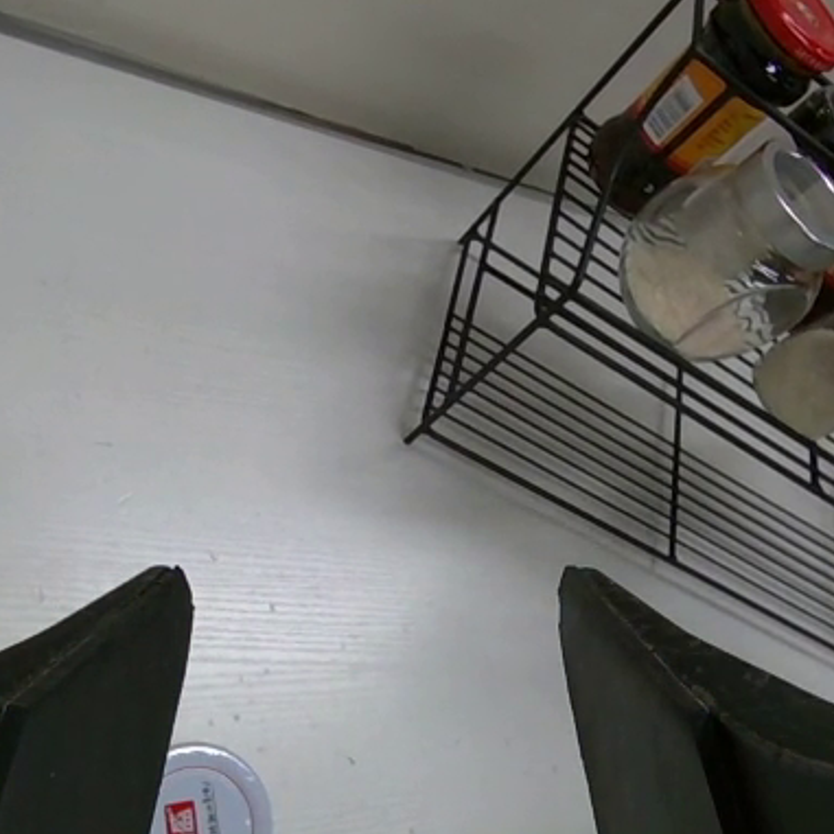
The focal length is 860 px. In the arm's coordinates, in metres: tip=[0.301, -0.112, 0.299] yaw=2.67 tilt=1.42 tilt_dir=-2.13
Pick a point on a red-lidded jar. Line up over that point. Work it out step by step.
Red-lidded jar: pixel (773, 33)
Where the gripper would land: (74, 809)
Error right in the picture ~ 0.221 m
Error up in the picture ~ 0.339 m
Picture right, in the arm's axes = (cos(yaw), sin(yaw)) = (cos(2.67), sin(2.67)) = (-0.891, 0.454)
Picture up, in the arm's axes = (-sin(yaw), cos(yaw)) = (-0.454, -0.891)
Move = error right * picture right + error up * picture up = 0.221 * (-0.891, 0.454) + 0.339 * (-0.454, -0.891) = (-0.351, -0.202) m
New position = tip + move = (0.301, -0.112) + (-0.351, -0.202) = (-0.050, -0.314) m
Length of the move = sqrt((-0.351)**2 + (-0.202)**2) = 0.405 m
Lined up before the move (within 0.02 m)? 0.405 >= 0.02, so no
